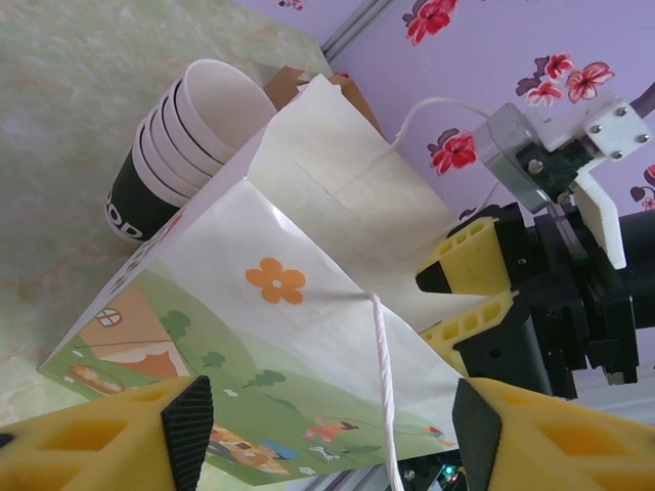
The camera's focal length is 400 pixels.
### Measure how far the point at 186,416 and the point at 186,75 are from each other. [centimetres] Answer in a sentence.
My estimate is 25.4 centimetres.

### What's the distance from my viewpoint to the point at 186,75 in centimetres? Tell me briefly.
Estimated at 27.2 centimetres.

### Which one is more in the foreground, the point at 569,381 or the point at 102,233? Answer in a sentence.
I'd say the point at 569,381.

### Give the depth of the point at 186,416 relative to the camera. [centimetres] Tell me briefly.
About 7.9 centimetres.

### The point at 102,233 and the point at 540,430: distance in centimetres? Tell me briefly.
39.0 centimetres or so.

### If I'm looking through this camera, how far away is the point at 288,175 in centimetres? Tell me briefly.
About 25.9 centimetres from the camera.

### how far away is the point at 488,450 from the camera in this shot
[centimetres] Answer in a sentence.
The depth is 7.3 centimetres.

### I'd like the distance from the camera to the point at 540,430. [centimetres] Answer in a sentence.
The point at 540,430 sits about 6.7 centimetres away.

